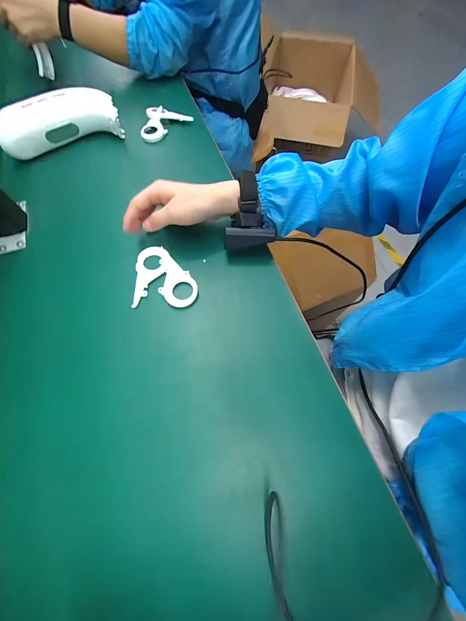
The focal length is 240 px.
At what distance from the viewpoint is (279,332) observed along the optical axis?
1.601 feet

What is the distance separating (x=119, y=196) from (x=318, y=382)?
0.62 meters

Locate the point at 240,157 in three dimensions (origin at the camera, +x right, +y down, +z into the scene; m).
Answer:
(0.028, -0.552, 0.869)

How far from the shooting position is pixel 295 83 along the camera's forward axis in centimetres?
153.5

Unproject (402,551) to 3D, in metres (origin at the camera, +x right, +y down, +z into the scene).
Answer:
(0.205, 0.292, 0.290)

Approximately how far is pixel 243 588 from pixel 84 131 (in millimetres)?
739

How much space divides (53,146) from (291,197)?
45.2 cm

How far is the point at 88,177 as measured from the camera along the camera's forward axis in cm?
53.6

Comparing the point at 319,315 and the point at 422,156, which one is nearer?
the point at 422,156

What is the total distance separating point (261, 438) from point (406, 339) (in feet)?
1.03

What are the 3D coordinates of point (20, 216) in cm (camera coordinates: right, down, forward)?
(-33.6, -14.8, 37.9)

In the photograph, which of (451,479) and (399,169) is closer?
(451,479)

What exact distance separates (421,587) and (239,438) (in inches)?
10.64

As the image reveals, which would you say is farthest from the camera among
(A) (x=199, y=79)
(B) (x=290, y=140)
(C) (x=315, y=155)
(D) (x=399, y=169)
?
(C) (x=315, y=155)

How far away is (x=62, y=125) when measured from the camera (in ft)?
1.41

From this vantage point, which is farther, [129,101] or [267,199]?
[129,101]

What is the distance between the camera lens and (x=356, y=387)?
1.194 ft

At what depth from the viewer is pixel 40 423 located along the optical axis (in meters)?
0.38

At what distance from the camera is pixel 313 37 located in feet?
4.15

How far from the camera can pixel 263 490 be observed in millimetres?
382

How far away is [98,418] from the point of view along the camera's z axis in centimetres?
41.6

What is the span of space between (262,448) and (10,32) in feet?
3.12

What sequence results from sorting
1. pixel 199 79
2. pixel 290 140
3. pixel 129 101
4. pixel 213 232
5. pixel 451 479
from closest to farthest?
pixel 451 479 < pixel 213 232 < pixel 129 101 < pixel 199 79 < pixel 290 140
